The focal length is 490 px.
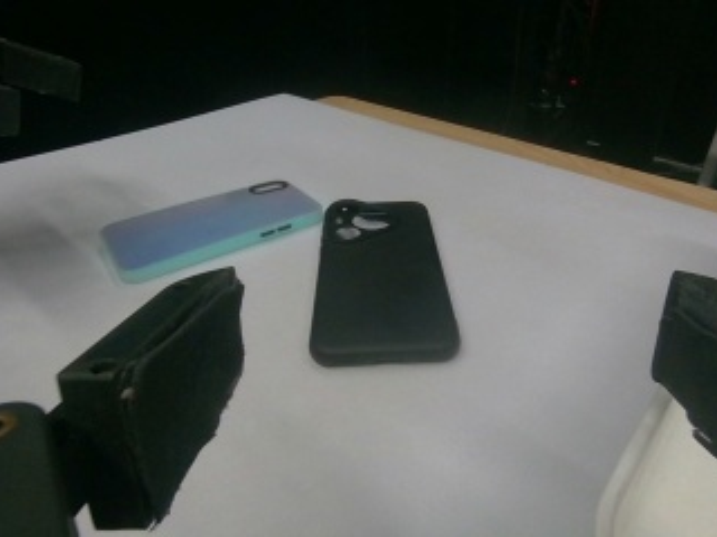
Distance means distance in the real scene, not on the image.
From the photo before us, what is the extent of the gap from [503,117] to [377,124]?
113.2 cm

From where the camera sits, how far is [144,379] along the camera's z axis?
6.5 centimetres

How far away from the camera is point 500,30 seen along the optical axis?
1.429 m

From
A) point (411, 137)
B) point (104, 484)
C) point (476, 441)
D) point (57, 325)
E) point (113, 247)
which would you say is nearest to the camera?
point (104, 484)

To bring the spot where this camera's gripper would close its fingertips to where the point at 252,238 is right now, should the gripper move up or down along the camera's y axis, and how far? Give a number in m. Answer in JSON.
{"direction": "up", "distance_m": 0.028}

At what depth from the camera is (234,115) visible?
2.002ft

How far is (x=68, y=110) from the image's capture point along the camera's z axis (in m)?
1.069

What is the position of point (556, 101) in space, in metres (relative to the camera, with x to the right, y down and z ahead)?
(0.763, -0.643, 1.810)

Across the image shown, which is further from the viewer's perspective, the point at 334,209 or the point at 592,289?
the point at 334,209

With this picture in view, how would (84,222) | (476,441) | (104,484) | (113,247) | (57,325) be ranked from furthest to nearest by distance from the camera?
(84,222) → (113,247) → (57,325) → (476,441) → (104,484)

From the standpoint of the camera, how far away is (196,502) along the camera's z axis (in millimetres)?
193

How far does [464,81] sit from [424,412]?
5.155 feet

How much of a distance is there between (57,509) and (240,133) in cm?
54.6

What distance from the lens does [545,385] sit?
0.751 feet

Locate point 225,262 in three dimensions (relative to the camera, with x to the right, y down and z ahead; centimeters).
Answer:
(-8.8, -0.4, 33.3)

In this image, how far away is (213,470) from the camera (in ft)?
0.669

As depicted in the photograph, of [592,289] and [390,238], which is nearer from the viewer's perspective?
[592,289]

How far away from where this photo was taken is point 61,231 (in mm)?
380

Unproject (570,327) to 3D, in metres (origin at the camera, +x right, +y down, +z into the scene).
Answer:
(0.118, 0.033, 0.261)

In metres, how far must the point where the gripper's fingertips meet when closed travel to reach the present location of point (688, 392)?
0.053

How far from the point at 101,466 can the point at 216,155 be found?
0.466m

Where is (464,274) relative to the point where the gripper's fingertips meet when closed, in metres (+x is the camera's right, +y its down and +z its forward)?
(0.051, -0.003, 0.198)

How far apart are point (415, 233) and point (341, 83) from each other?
144.4 cm

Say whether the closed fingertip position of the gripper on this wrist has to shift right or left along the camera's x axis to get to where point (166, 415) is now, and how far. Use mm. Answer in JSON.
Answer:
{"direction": "left", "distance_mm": 45}

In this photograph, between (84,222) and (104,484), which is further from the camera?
(84,222)

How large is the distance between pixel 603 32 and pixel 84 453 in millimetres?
2180

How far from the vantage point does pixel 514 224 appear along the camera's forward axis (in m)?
0.357
